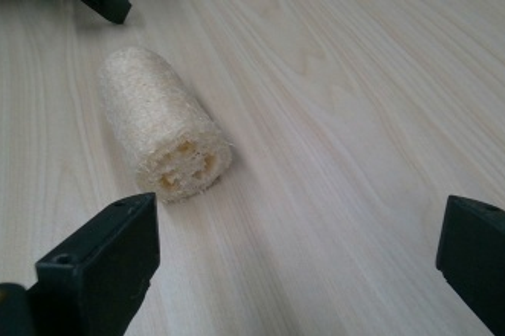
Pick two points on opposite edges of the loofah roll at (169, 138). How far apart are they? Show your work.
Real span: about 8.7 cm
Edges: (125, 49), (196, 191)
Apparent span = sqrt((196 - 125)^2 + (191 - 49)^2) = 159 px
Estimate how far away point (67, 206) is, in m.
0.19
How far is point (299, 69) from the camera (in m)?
0.24
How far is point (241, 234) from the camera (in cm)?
17.2
